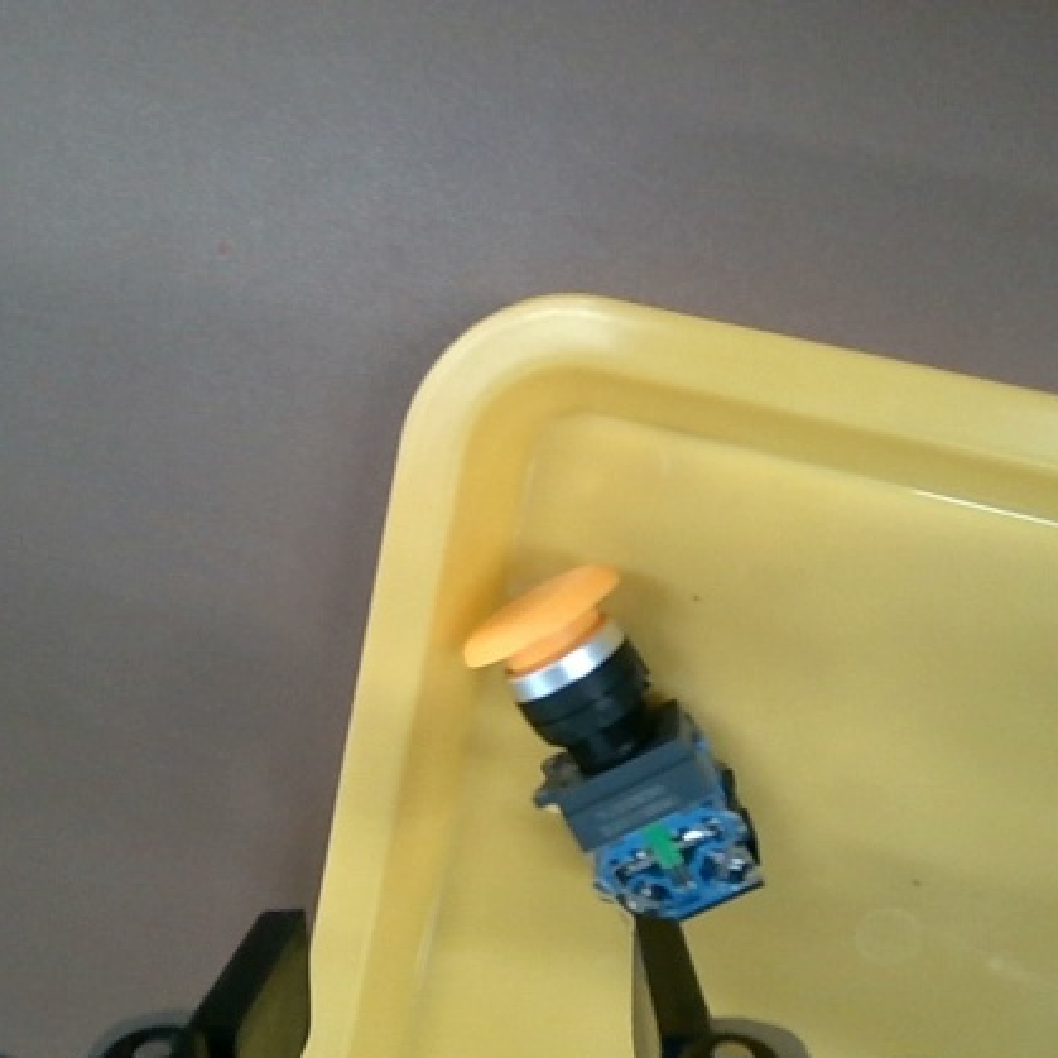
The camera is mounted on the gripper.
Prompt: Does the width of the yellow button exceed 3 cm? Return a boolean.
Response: false

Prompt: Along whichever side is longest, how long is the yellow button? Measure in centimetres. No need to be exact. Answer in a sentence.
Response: That's around 4 cm.

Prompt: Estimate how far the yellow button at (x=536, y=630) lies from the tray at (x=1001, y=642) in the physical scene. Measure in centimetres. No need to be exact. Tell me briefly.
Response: Just about 11 cm.

